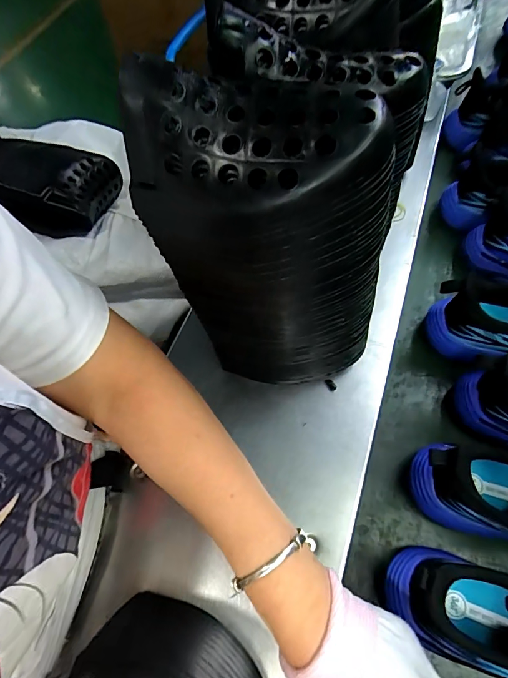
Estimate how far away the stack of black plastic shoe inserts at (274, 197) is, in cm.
30.6
